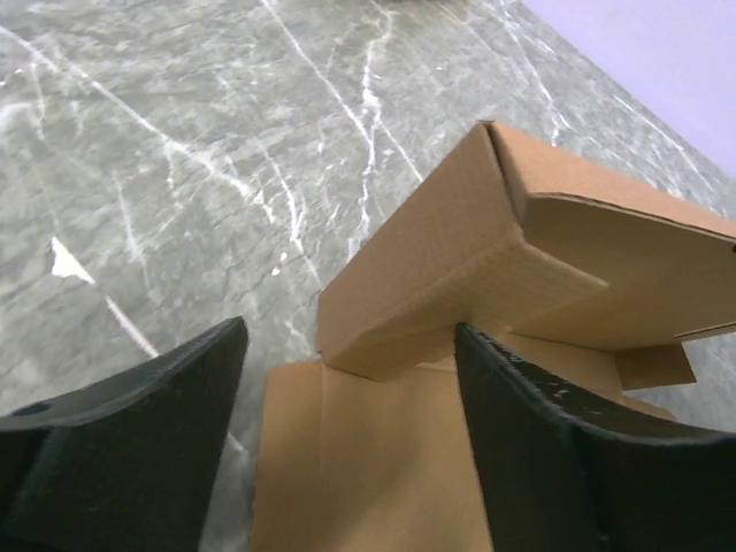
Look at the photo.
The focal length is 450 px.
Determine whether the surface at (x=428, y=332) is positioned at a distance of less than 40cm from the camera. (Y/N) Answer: Y
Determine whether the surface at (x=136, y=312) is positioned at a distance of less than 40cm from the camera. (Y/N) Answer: Y
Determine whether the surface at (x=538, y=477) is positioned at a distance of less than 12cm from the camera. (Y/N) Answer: Y
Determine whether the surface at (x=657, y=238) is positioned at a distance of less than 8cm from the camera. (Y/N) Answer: N
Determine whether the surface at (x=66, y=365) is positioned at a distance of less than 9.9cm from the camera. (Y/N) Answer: N
